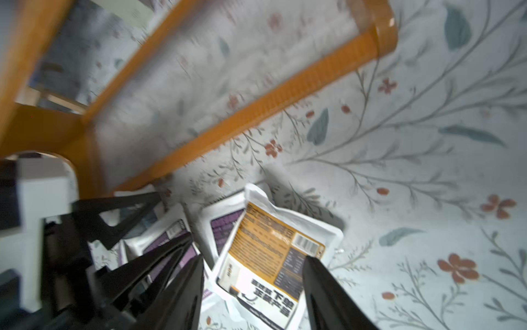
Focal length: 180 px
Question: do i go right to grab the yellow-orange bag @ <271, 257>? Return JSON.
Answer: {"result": true}

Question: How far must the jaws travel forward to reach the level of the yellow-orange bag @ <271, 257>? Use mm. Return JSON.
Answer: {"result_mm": 53}

